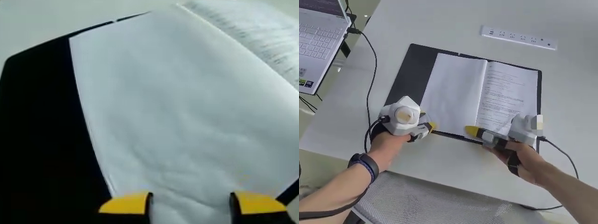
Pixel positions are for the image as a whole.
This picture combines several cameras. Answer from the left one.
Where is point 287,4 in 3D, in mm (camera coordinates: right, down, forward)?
(307, -248, 367)

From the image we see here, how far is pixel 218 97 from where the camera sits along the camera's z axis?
0.176 metres

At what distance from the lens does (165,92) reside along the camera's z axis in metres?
0.189

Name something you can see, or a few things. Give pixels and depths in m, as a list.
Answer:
- printed page [269,40]: 0.228 m

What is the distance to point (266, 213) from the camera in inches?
2.95

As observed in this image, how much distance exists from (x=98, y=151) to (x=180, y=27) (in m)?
0.193

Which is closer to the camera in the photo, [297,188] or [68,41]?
[297,188]

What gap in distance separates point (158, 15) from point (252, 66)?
0.168 m

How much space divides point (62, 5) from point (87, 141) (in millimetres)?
383

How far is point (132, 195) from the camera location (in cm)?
11.4

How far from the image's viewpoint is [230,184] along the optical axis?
0.415 feet

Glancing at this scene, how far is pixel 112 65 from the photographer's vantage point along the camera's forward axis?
0.227m

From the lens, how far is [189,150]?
14.8cm

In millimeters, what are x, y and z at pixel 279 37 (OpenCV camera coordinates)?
(172, -100, 236)

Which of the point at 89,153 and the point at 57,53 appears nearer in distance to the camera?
the point at 89,153

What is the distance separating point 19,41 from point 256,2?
0.454 meters

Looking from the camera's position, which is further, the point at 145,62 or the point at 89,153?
the point at 145,62

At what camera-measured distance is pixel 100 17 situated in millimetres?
328
